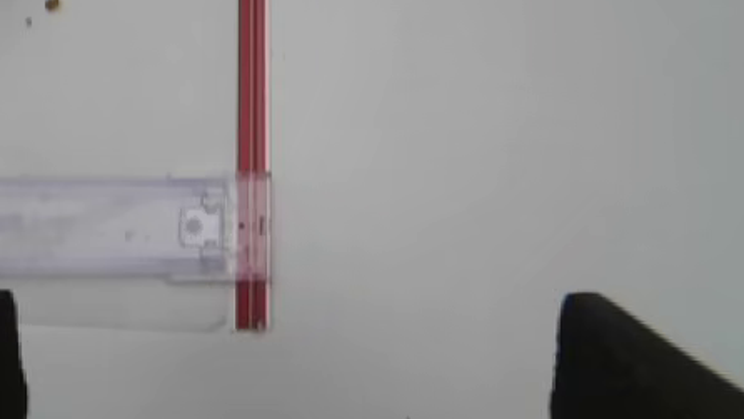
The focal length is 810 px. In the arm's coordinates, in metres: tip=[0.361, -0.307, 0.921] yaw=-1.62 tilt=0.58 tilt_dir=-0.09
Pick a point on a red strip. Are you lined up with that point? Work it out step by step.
Red strip: pixel (254, 297)
Where the gripper would land: (269, 319)
Gap right in the image ~ -0.005 m
Gap up in the image ~ 0.008 m
Image right, in the arm's axes = (cos(yaw), sin(yaw)) = (cos(-1.62), sin(-1.62)) = (-0.049, -0.999)
Image up, in the arm's axes = (-sin(yaw), cos(yaw)) = (0.999, -0.049)
Move = gap right * image right + gap up * image up = -0.005 * (-0.049, -0.999) + 0.008 * (0.999, -0.049) = (0.008, 0.005) m
Goal = tip + move = (0.361, -0.307) + (0.008, 0.005) = (0.369, -0.302) m
Length of the move = sqrt(0.008**2 + 0.005**2) = 0.009 m
Lined up (within 0.02 m)? 0.009 < 0.02, so yes
